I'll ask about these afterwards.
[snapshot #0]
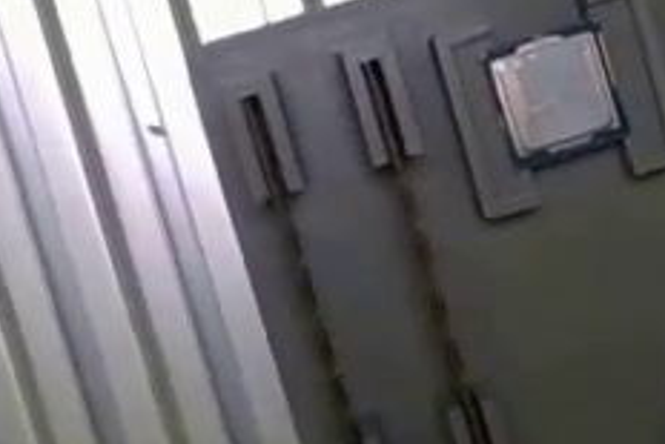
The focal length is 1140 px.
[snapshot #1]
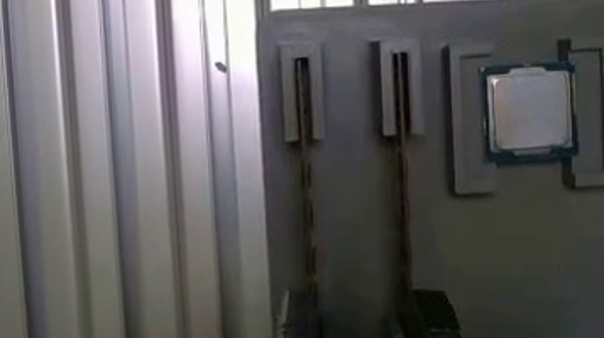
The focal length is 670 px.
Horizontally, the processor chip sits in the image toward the right.
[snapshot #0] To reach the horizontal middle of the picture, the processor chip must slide left.
